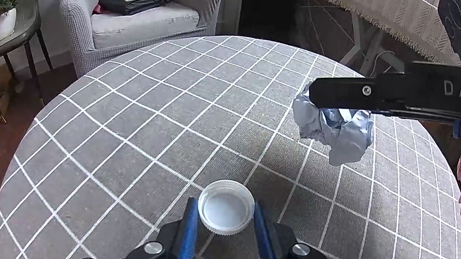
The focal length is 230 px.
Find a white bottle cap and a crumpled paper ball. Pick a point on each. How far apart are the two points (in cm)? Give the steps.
White bottle cap: pixel (227, 211), depth ≈ 12.2 cm
Crumpled paper ball: pixel (336, 133), depth ≈ 13.4 cm
Offset across the image ≈ 8.2 cm
Depth offset = 13.4 − 12.2 = 1.2 cm
Straight-line distance = √(offset across the image² + depth offset²) = √(8.2² + 1.2²) = 8.3 cm
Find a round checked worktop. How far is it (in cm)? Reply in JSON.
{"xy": [138, 124], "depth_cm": 18.4}
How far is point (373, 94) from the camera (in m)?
0.102
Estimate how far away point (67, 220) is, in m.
0.121
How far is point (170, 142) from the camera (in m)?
0.175
